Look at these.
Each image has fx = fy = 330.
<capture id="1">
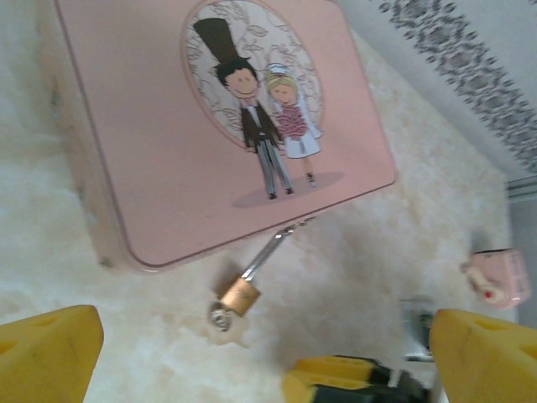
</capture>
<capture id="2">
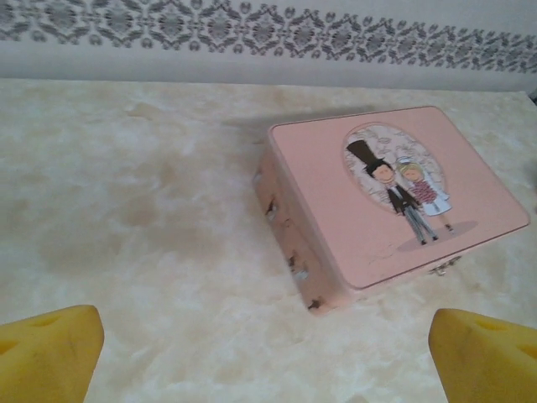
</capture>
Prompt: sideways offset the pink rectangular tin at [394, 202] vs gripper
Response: Roughly 122 mm right for the pink rectangular tin at [394, 202].

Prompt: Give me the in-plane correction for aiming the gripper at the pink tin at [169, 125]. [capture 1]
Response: I'd say 53 mm left and 32 mm up.

